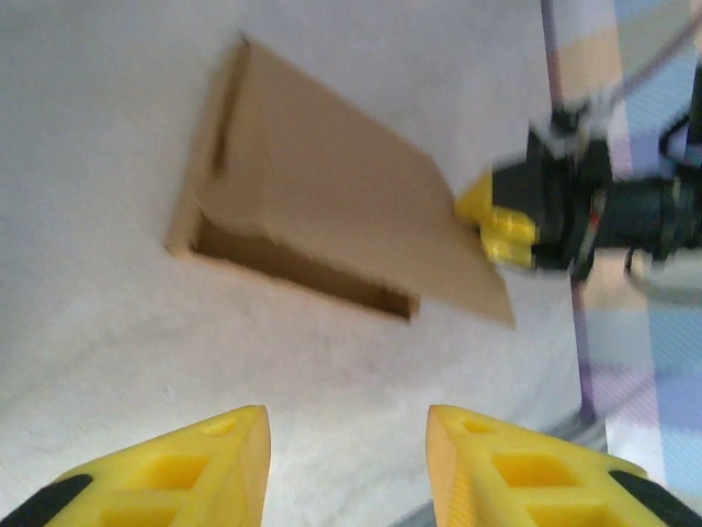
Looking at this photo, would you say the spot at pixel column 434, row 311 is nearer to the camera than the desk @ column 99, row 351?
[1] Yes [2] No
2
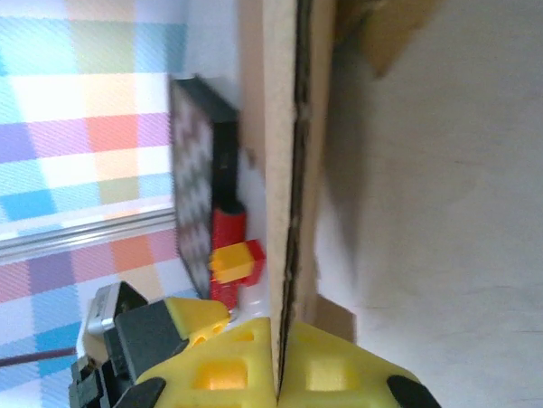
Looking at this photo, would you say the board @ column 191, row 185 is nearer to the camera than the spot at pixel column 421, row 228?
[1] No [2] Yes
1
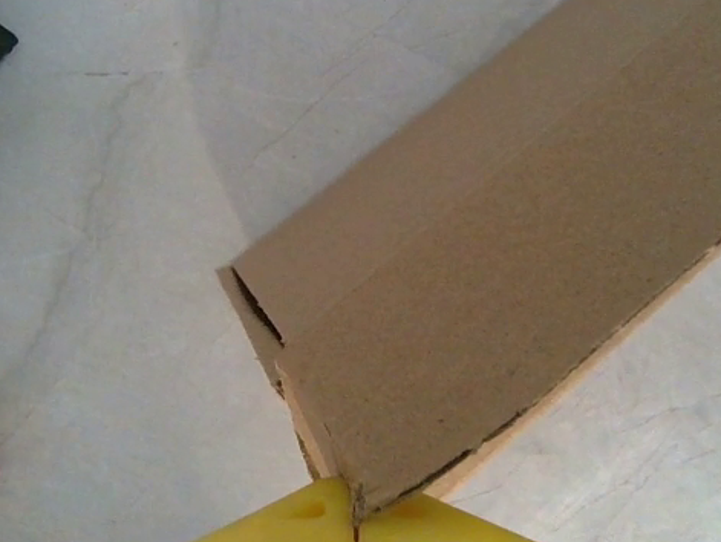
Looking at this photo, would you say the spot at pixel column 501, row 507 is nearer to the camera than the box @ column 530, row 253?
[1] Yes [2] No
2
